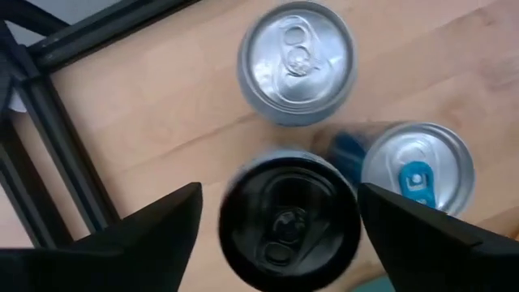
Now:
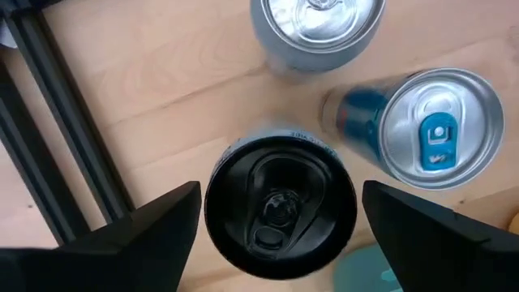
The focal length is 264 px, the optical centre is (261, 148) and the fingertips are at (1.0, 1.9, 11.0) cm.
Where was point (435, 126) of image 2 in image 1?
[413, 174]
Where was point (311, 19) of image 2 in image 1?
[292, 85]
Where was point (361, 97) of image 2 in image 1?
[345, 143]
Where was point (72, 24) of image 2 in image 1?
[77, 86]
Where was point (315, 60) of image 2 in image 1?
[299, 118]
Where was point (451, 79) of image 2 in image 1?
[422, 131]
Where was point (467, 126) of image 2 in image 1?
[443, 172]
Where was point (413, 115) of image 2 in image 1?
[391, 164]
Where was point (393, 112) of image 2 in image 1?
[373, 163]
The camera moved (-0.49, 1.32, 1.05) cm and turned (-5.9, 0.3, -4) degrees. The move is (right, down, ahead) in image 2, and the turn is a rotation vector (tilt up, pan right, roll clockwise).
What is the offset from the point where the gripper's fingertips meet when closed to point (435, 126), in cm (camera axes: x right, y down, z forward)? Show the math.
In image 1: (413, 174)
Lens distortion: small
Corrected for the turn = (413, 174) rotated by (5.9, -0.3, 4) degrees = (409, 157)
Parallax in y = 157 - 126 = 31 px
Pixels from centre = 157 - 148 = 9 px
Depth = (focal length * move down - pixels from centre * move ahead) / parallax = (264 * 1.32 - 9 * 1.05) / 31 = (348.48 - 9.45) / 31 = 339.03 / 31 = 10.9 cm
Right of the camera = (x - centre x) * depth / focal length = (435 - 261) * 10.9 / 264 = 7.2 cm
Down from the camera = (y - centre y) * depth / focal length = (126 - 148) * 10.9 / 264 = -0.9 cm
Offset = (right, down, depth) - fingertips = (7.2, -0.9, 10.9) - (1.0, 1.9, 11.0) = (6.2, -2.8, -0.1) cm
Between the fingers? no
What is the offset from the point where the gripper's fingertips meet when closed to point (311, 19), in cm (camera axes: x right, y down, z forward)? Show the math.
In image 1: (292, 85)
Lens distortion: small
Corrected for the turn = (292, 85) rotated by (5.9, -0.3, 4) degrees = (297, 58)
Parallax in y = 58 - 19 = 39 px
Pixels from centre = 58 - 148 = -90 px
Depth = (focal length * move down - pixels from centre * move ahead) / parallax = (264 * 1.32 - (-90) * 1.05) / 39 = (348.48 - (-94.5)) / 39 = 442.98 / 39 = 11.4 cm
Right of the camera = (x - centre x) * depth / focal length = (311 - 261) * 11.4 / 264 = 2.2 cm
Down from the camera = (y - centre y) * depth / focal length = (19 - 148) * 11.4 / 264 = -5.6 cm
Offset = (right, down, depth) - fingertips = (2.2, -5.6, 11.4) - (1.0, 1.9, 11.0) = (1.2, -7.5, 0.4) cm
Between the fingers? no
